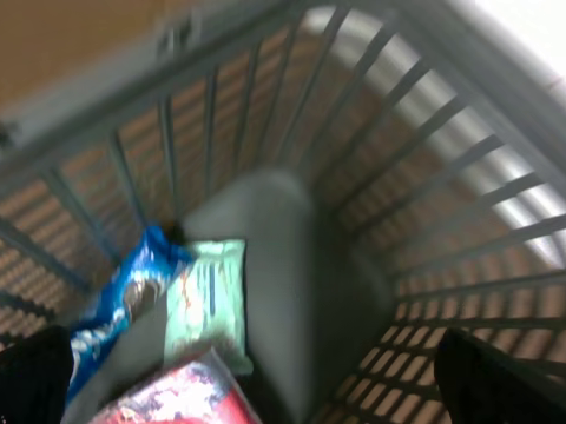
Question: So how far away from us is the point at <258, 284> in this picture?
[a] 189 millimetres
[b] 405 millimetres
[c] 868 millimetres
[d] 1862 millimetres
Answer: [b]

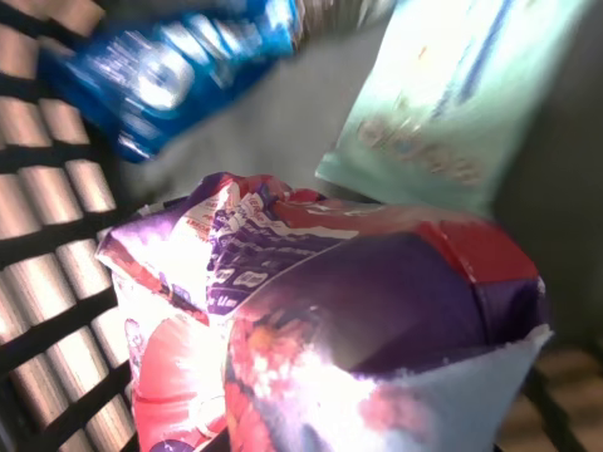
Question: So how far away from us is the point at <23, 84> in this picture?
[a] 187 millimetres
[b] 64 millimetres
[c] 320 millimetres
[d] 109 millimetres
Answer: [a]

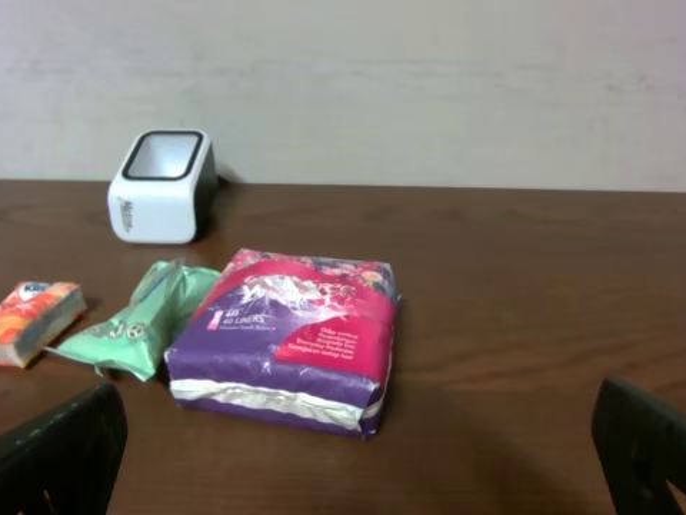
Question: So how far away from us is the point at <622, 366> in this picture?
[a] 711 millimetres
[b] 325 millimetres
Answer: [b]

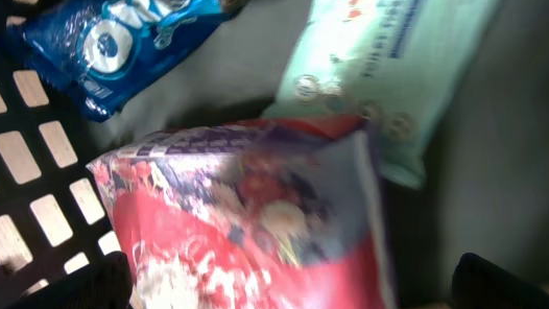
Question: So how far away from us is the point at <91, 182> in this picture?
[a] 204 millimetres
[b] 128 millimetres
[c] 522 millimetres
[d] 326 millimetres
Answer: [a]

